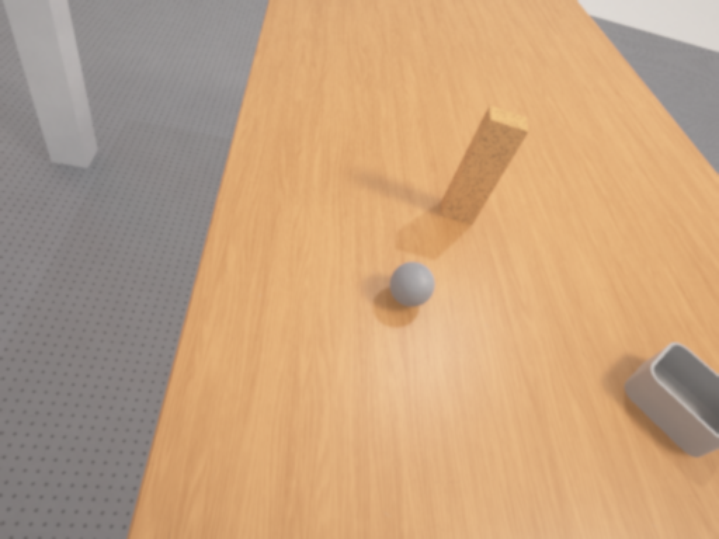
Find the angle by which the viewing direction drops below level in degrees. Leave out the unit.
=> 48
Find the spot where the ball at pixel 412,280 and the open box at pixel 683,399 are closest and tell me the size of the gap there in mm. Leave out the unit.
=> 195
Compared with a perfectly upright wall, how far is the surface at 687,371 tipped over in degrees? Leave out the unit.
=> 0
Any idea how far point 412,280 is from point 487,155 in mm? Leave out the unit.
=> 155
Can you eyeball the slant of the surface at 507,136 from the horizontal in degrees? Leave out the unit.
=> 90
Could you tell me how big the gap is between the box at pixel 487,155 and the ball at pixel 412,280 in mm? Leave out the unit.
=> 110
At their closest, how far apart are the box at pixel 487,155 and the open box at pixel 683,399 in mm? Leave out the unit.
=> 213
